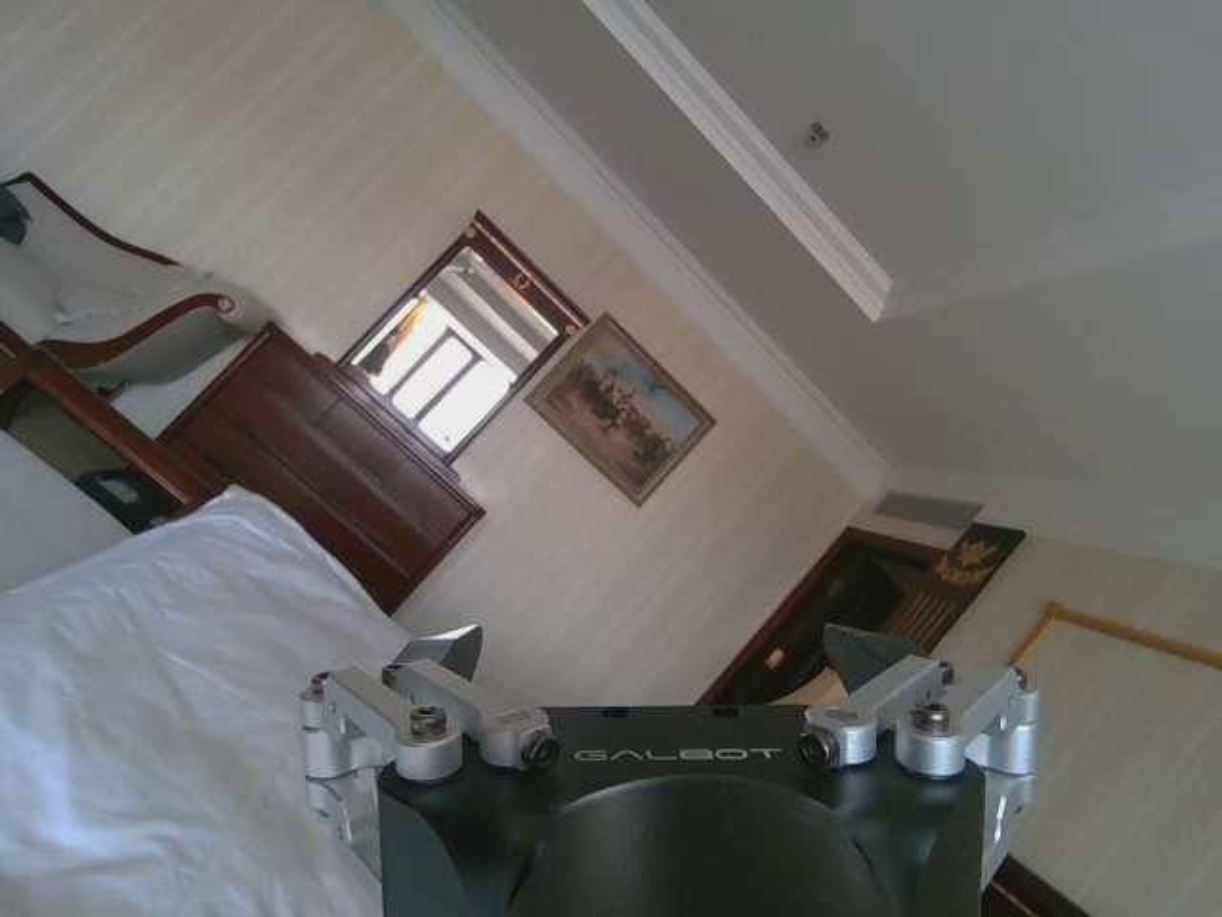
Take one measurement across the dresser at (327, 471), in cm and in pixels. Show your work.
Actual size: about 113.7 cm
Opposite edges: (220, 374), (433, 567)
Apparent size = sqrt((433 - 220)^2 + (567 - 374)^2) = 287 px
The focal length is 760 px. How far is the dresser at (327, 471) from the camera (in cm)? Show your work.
Distance from the camera = focal length * actual size / apparent size = 760 * 113.7 / 287 = 301.1 cm
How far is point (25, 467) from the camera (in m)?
1.392
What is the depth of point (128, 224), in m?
3.236
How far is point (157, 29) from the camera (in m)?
3.214
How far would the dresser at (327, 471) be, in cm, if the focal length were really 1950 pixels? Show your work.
Distance from the camera = focal length * actual size / apparent size = 1950 * 113.7 / 287 = 772.5 cm
